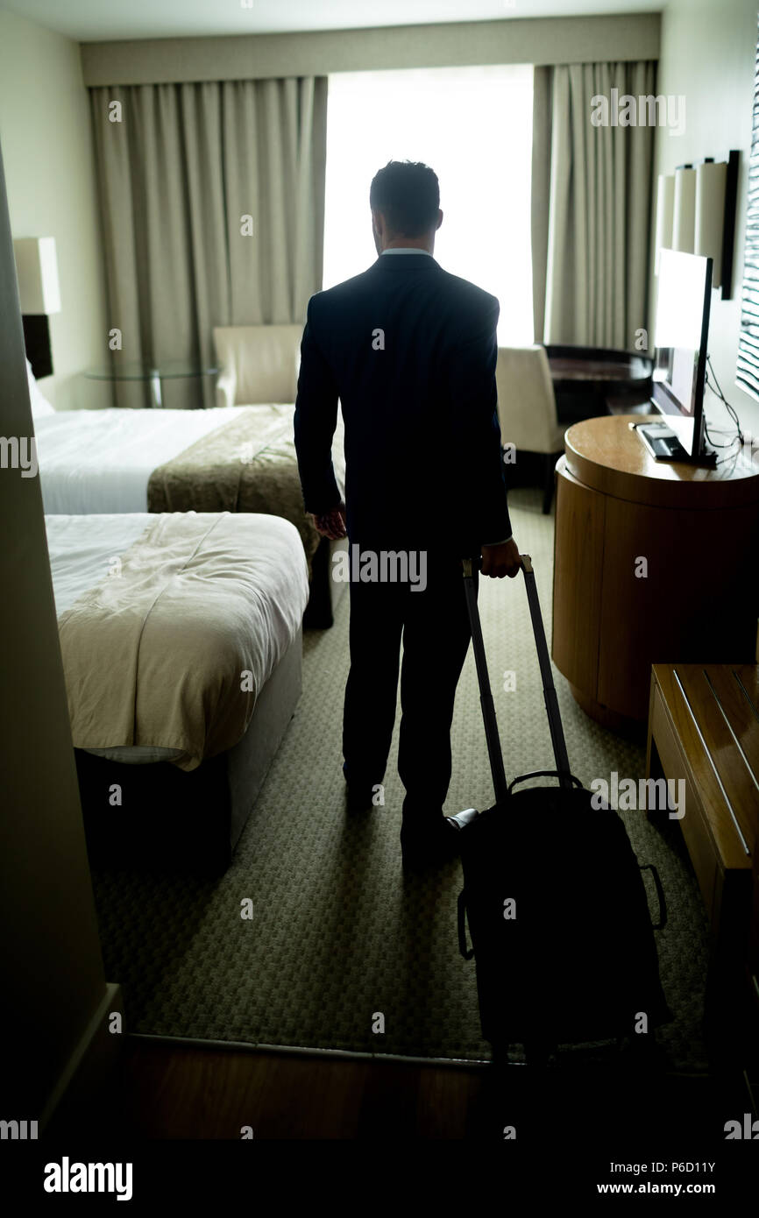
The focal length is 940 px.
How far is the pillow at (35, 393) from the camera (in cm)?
467.2
